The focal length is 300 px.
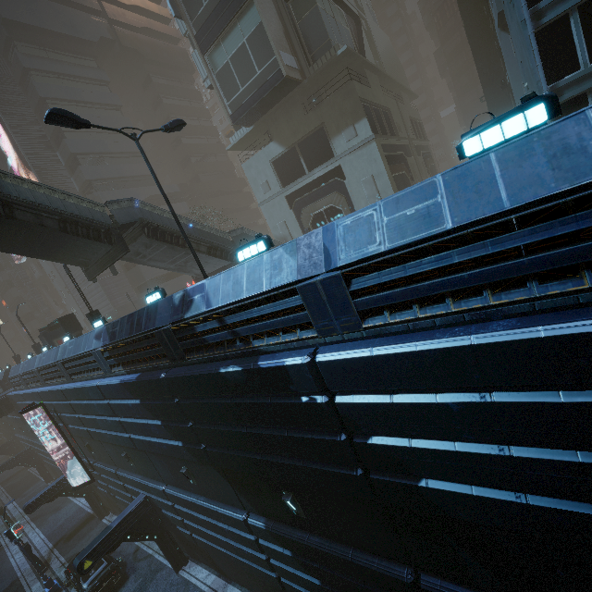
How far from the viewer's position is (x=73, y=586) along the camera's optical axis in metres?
18.8

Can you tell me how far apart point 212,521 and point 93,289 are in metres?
32.6

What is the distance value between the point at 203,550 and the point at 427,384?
57.4 ft

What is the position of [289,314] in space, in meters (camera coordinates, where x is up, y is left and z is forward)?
(-0.39, 0.13, 6.48)

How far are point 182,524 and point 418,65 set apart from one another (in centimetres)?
8792

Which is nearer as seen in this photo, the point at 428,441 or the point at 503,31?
the point at 428,441

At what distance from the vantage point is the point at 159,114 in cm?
4434

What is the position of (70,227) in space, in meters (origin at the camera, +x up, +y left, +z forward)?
(2.96, 9.68, 12.72)

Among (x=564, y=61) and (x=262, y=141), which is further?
(x=262, y=141)

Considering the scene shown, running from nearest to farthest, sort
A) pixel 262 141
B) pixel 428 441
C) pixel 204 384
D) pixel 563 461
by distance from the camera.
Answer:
pixel 563 461 < pixel 428 441 < pixel 204 384 < pixel 262 141

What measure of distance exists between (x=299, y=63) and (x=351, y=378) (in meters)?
24.9

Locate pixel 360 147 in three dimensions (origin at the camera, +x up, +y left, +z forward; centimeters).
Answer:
(1103, -478, 2200)

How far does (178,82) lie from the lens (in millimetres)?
46969

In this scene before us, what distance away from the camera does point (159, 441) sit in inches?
466

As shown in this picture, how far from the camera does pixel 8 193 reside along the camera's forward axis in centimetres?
1130

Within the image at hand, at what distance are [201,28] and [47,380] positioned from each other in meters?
27.3

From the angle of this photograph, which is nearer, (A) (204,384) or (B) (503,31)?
(A) (204,384)

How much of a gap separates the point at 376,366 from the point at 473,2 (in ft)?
111

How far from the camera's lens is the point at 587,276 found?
3.52 metres

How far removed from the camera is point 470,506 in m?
5.12

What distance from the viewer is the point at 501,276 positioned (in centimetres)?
393

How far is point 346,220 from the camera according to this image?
5340mm

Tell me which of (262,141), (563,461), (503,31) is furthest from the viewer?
(262,141)
